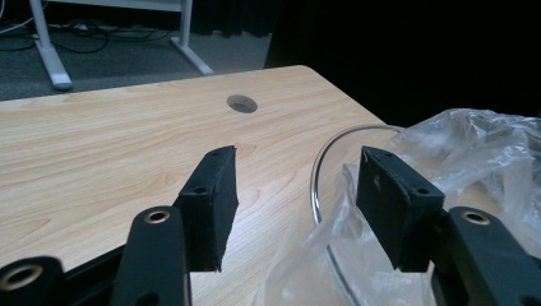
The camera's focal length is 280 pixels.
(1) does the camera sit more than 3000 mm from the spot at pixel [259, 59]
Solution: no
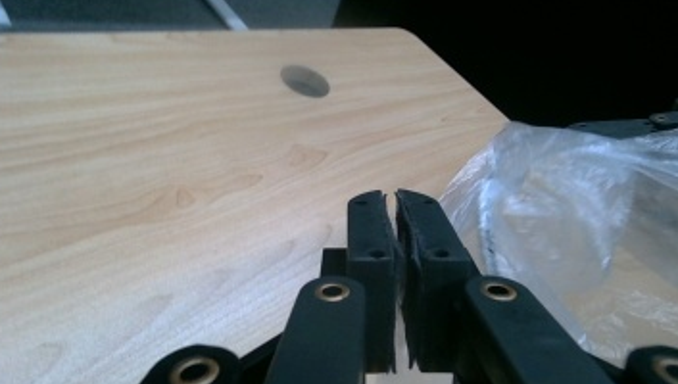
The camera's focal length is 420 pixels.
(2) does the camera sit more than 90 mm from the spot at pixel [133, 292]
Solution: yes
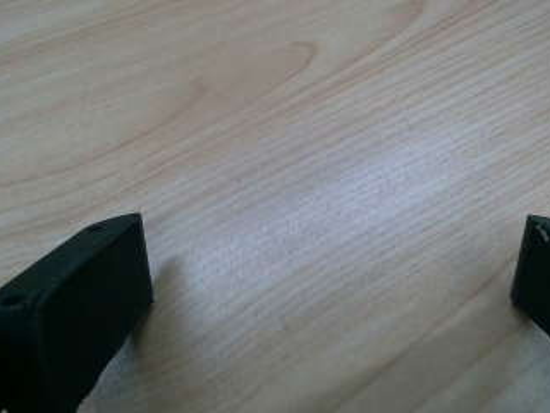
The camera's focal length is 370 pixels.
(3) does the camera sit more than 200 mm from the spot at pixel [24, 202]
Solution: no
